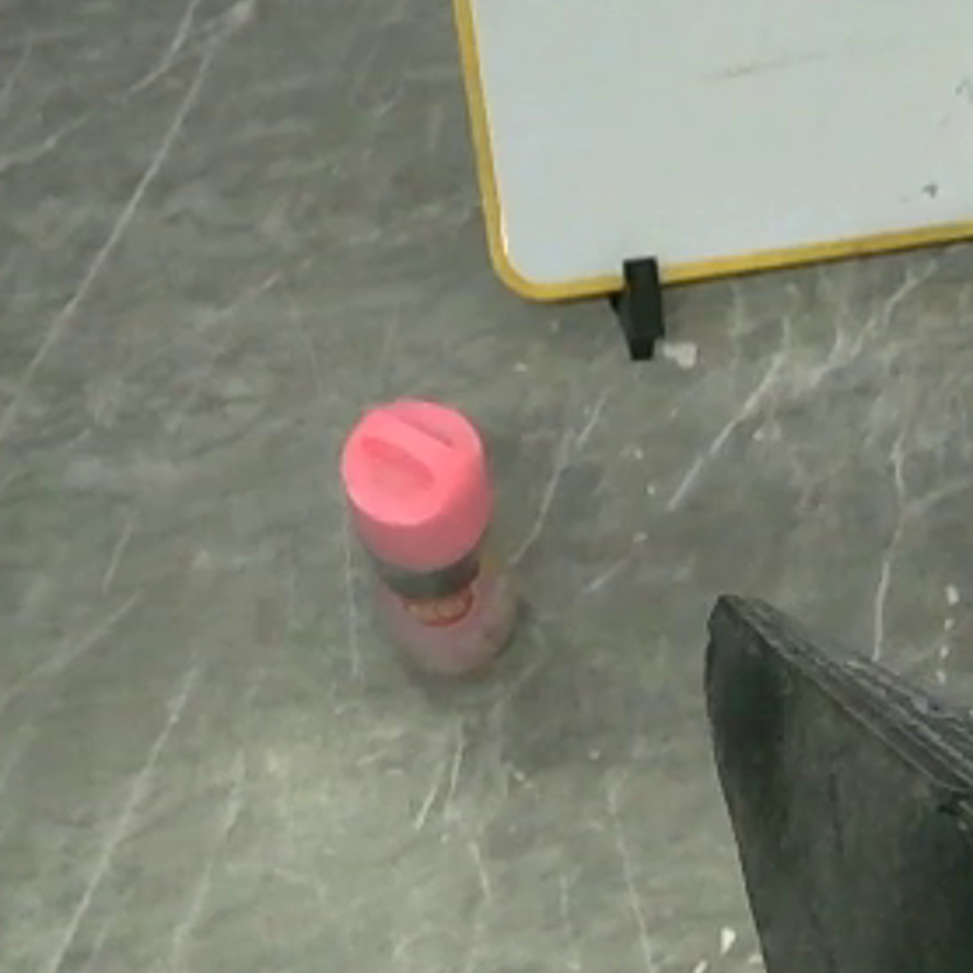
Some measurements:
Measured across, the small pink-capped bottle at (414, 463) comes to 3.6cm.
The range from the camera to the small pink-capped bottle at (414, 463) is 38.5cm.
